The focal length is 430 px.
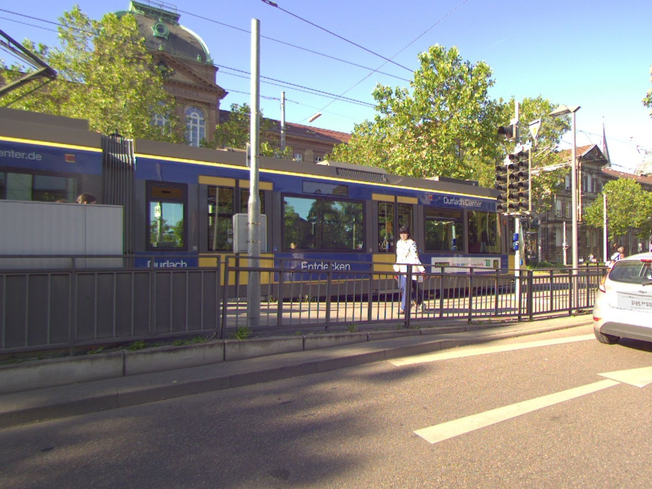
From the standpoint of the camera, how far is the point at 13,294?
4.12m

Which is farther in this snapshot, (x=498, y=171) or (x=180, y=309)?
(x=498, y=171)

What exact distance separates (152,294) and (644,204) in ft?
239

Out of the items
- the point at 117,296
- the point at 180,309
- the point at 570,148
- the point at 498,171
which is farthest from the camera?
the point at 498,171

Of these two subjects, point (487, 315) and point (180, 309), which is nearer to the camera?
point (180, 309)

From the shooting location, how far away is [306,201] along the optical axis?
40.4ft

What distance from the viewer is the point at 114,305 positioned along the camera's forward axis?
451cm

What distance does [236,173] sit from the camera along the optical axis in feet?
29.8

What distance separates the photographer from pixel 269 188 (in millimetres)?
9325

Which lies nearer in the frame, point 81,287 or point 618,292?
point 81,287

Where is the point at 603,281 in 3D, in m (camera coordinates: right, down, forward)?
(4.11, 0.53, 5.97)

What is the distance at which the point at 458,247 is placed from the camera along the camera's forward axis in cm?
1296

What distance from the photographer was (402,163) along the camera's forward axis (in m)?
25.6

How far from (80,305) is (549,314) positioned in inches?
310

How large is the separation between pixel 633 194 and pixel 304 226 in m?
64.9

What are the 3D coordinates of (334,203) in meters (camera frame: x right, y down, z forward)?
(0.28, -1.17, 12.75)

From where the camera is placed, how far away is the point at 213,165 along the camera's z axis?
872 cm

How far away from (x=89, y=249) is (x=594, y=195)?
7272 cm

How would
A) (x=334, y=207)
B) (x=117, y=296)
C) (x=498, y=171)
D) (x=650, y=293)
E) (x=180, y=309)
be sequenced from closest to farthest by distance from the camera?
(x=117, y=296) → (x=180, y=309) → (x=650, y=293) → (x=498, y=171) → (x=334, y=207)

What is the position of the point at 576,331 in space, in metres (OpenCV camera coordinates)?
(4.31, 1.44, 6.99)

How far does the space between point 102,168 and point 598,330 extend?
8.62 metres

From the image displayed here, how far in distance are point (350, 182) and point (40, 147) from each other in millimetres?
6048

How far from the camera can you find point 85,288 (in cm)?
436
